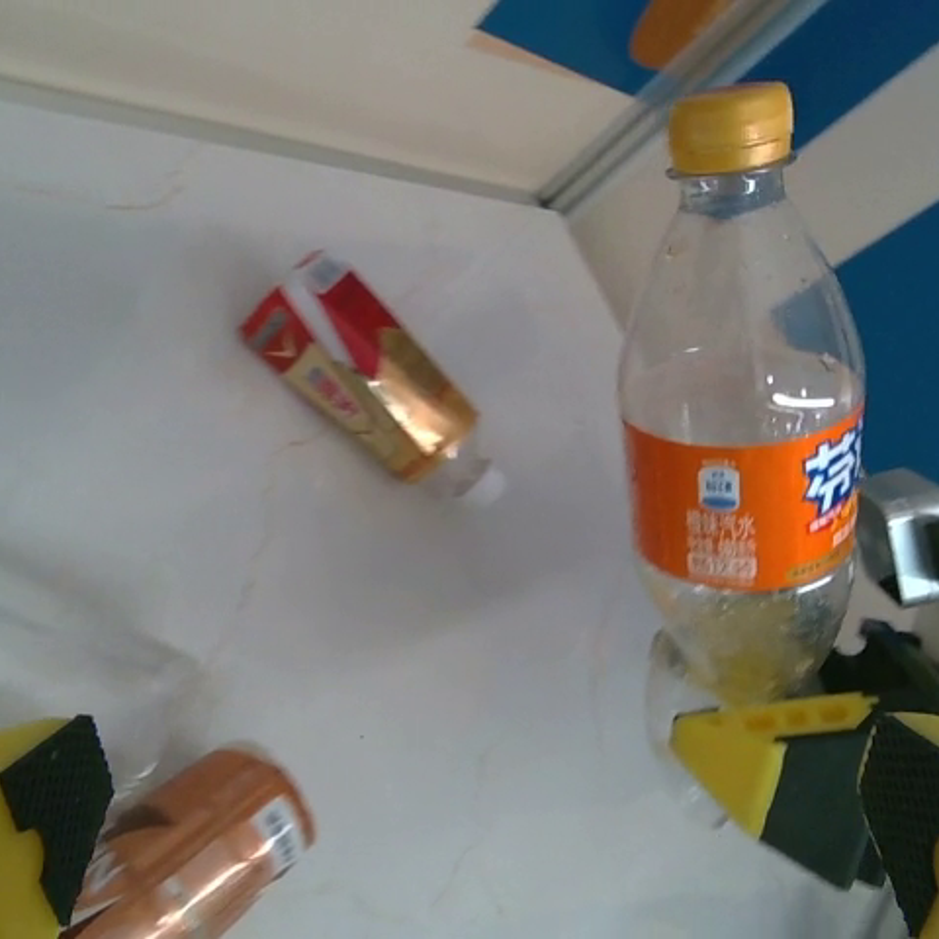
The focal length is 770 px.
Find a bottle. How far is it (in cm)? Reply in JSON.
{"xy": [742, 372], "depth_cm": 20.3}
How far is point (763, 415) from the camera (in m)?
0.20
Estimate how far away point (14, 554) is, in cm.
32.4
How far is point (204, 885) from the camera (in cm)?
25.9
